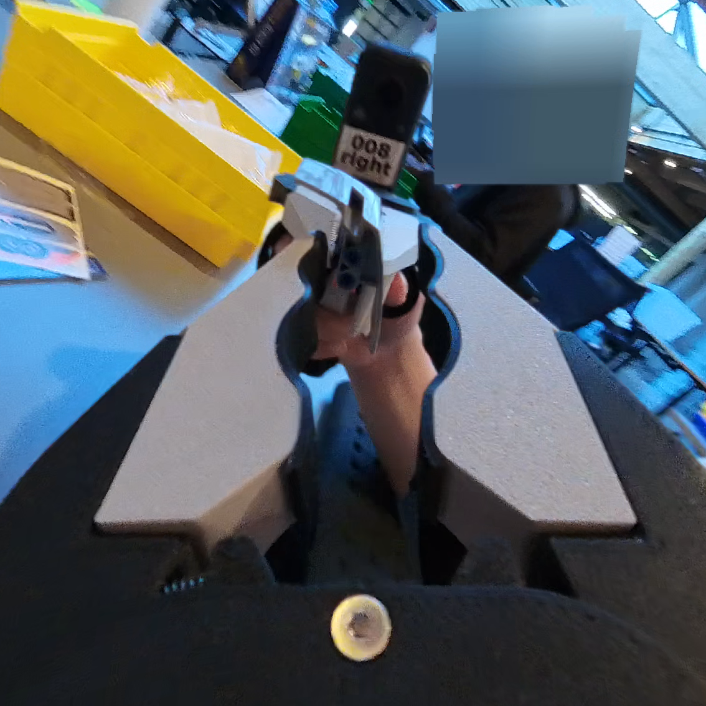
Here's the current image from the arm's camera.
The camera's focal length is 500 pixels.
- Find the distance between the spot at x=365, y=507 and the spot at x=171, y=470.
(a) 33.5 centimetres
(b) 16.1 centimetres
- a
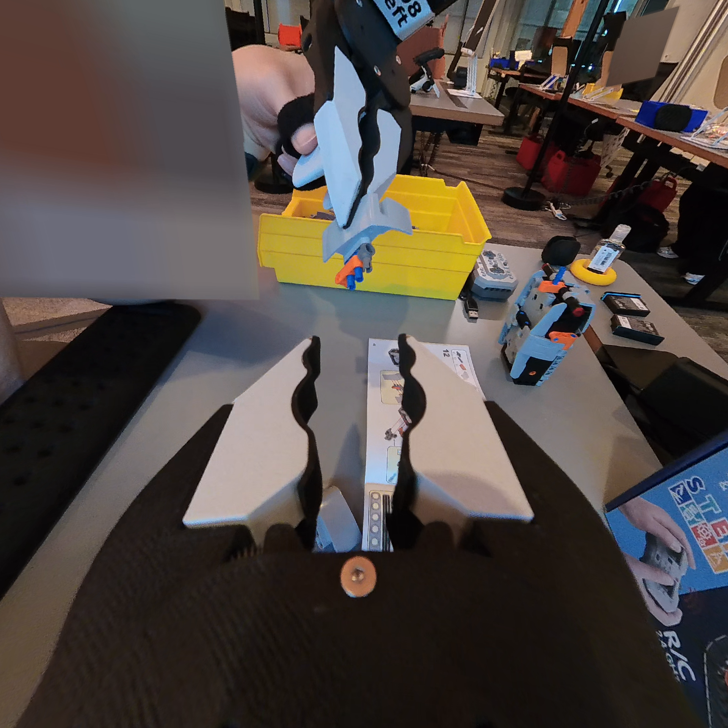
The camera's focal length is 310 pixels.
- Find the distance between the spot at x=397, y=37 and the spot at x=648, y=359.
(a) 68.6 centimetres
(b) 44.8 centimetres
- b
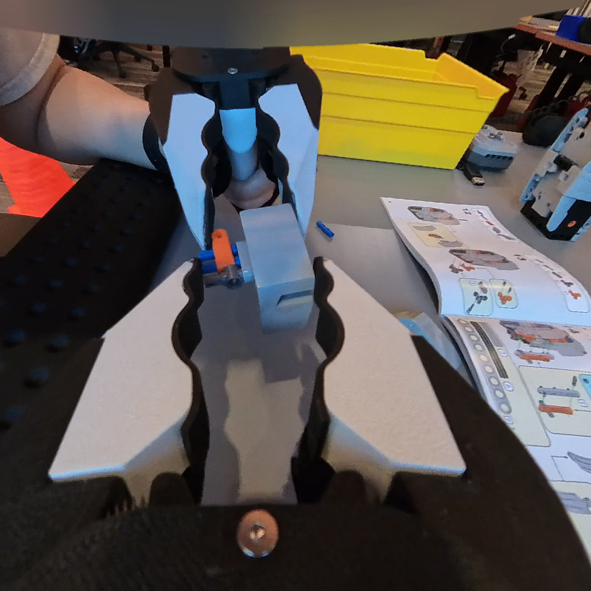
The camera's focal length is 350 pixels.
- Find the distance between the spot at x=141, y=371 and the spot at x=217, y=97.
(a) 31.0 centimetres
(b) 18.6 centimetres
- b
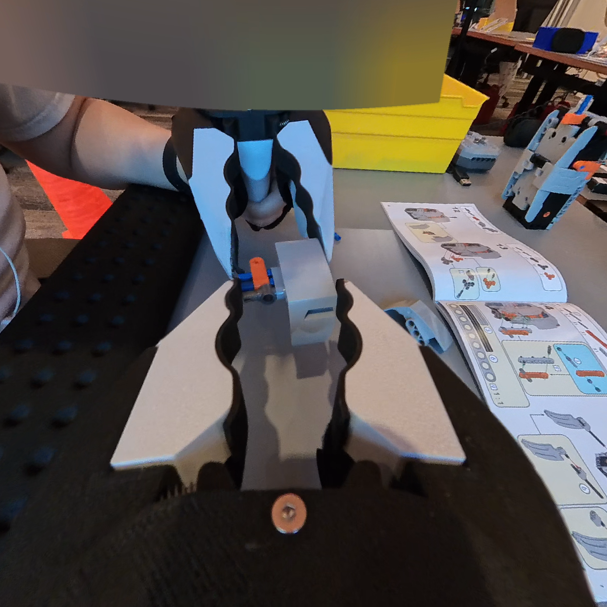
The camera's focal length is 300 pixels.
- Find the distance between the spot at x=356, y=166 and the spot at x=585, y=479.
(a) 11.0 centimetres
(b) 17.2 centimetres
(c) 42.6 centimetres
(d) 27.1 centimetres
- c
